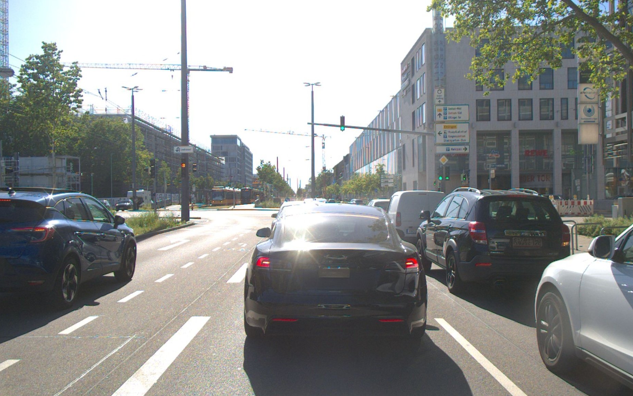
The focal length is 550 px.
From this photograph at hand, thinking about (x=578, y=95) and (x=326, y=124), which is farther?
(x=326, y=124)

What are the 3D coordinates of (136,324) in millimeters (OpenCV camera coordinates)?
(-2199, 1469, 6794)

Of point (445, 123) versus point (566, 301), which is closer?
point (566, 301)

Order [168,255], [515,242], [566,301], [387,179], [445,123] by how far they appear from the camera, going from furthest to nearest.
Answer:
[387,179]
[445,123]
[168,255]
[515,242]
[566,301]

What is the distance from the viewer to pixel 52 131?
17.7 meters

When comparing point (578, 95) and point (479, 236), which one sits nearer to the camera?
point (479, 236)

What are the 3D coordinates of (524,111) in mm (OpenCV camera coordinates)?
(25364, -9988, 67018)

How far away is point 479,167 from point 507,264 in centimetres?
6488

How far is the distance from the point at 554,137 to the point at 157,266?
63.9 meters

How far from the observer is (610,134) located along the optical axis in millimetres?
31524

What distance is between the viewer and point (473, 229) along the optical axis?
28.0 ft

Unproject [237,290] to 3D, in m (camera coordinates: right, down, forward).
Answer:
(-1.31, 1.47, 9.31)

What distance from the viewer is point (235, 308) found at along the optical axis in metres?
7.69

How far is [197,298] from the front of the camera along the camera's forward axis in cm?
852

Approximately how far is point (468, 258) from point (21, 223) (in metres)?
6.32

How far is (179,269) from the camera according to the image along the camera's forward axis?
38.9 feet

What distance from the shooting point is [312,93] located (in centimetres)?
6847

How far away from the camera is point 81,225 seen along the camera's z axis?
8.49 meters

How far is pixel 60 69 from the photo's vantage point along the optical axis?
1783 centimetres

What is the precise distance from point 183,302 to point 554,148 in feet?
218

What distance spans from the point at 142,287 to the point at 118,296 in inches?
36.4

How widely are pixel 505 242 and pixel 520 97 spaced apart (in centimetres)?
6383

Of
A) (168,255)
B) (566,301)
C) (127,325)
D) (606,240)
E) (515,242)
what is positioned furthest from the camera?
(168,255)
